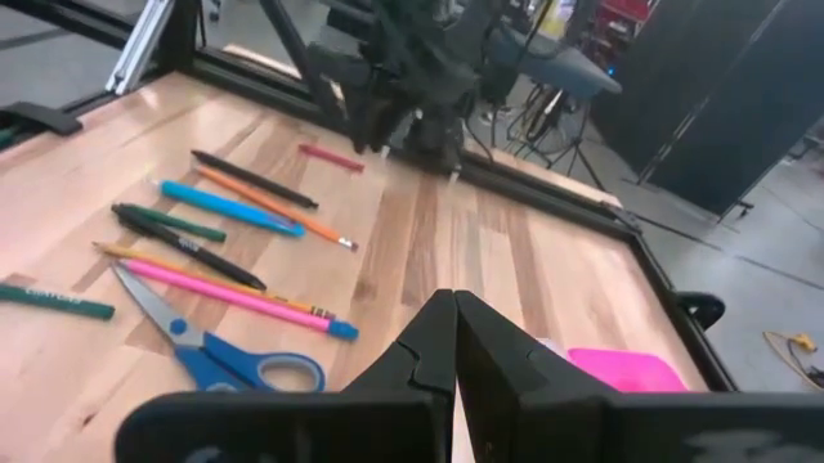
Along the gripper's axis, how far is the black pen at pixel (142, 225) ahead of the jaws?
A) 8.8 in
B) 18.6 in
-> A) 8.8 in
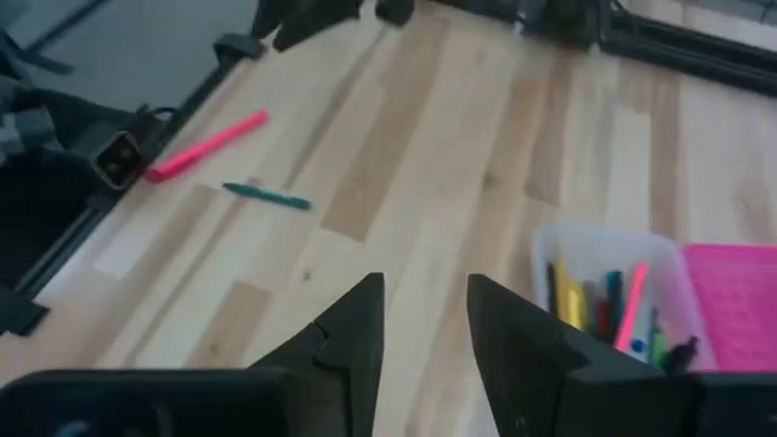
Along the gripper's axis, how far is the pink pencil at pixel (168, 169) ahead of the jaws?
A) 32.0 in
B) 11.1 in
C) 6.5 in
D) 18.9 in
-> B) 11.1 in
